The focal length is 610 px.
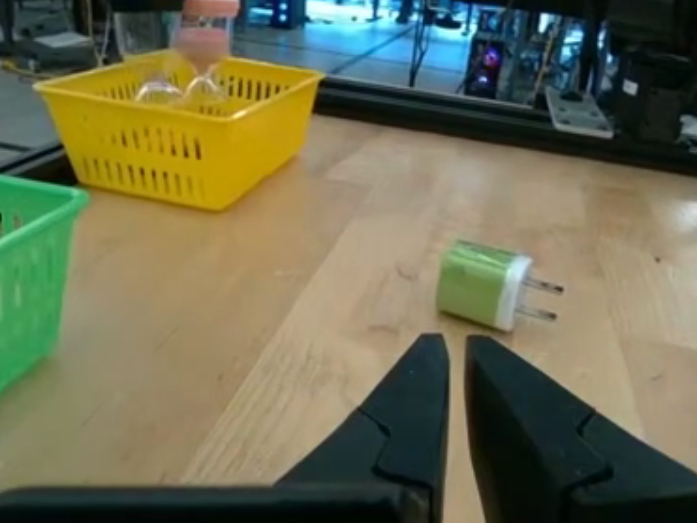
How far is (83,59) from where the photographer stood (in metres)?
3.660

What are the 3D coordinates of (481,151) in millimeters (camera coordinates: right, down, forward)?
(109, -89, 484)

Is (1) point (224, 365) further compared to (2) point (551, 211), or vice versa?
(2) point (551, 211)

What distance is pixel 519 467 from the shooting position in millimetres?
73

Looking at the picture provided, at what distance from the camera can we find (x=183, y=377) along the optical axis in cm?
21.6

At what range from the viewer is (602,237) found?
0.353m

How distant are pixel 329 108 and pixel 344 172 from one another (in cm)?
14.8

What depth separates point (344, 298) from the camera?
0.270 meters

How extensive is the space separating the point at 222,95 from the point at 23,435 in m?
0.283

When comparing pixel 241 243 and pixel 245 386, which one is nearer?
pixel 245 386

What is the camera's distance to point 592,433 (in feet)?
0.221

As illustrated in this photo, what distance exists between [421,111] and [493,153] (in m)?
0.080

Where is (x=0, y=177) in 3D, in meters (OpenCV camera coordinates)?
(-0.113, -0.027, 0.207)

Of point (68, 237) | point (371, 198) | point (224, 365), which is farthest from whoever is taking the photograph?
point (371, 198)

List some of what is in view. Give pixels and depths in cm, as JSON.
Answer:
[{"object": "green plug", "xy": [481, 283], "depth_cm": 24.8}]

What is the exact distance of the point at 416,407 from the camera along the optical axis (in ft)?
0.249

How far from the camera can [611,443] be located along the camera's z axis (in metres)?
0.065

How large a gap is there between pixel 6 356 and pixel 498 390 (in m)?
0.168
